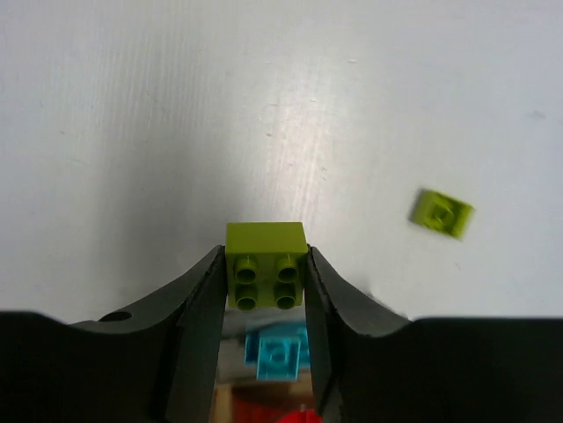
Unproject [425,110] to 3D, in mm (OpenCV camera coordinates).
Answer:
(122, -90, 292)

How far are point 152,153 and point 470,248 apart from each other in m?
0.293

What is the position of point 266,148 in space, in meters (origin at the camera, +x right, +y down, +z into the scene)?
(-0.012, -0.056, 0.282)

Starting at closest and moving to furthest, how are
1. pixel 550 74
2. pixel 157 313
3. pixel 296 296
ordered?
pixel 157 313
pixel 296 296
pixel 550 74

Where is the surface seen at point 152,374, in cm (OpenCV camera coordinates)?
(-2.2, 2.7, 5.9)

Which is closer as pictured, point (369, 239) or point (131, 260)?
point (131, 260)

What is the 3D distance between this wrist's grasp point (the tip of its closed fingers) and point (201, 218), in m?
0.150

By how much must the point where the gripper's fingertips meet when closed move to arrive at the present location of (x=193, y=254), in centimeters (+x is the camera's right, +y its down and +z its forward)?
(-6.8, 1.5, 14.1)

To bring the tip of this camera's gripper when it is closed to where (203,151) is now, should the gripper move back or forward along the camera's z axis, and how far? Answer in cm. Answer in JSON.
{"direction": "forward", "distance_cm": 12.7}

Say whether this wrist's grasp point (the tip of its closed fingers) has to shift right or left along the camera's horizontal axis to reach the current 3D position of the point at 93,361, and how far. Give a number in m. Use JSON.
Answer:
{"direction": "left", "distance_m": 0.019}

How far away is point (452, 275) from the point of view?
32.2 cm

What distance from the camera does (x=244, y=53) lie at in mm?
268

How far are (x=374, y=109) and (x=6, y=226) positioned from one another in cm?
31.1

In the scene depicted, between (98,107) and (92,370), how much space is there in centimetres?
26.6

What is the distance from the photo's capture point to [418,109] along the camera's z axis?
291 millimetres

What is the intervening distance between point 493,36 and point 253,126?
21.7cm

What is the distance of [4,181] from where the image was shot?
26.3 centimetres

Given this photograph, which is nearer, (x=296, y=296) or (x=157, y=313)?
(x=157, y=313)

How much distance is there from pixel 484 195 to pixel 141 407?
33.0 centimetres

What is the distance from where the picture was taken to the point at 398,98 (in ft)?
0.942

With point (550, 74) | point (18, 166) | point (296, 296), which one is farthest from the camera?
point (550, 74)

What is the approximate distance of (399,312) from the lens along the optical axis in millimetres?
322

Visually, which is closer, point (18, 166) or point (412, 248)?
point (18, 166)

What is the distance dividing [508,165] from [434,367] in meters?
0.340

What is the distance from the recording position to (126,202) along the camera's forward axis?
0.907 feet

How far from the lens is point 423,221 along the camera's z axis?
0.294 m

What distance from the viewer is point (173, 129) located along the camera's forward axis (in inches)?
10.68
